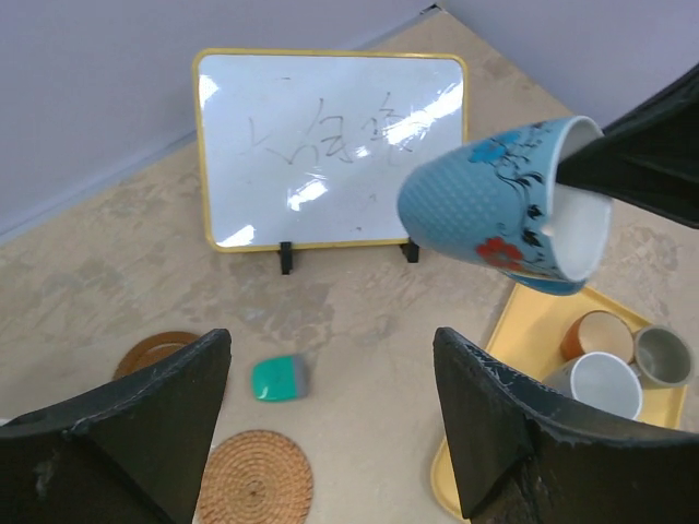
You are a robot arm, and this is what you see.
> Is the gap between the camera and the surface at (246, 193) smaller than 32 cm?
no
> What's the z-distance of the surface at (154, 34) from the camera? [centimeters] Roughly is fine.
44
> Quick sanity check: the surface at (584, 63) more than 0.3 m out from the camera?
yes
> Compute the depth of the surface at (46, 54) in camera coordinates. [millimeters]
386
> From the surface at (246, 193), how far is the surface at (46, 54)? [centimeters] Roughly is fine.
22
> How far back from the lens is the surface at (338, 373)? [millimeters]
455
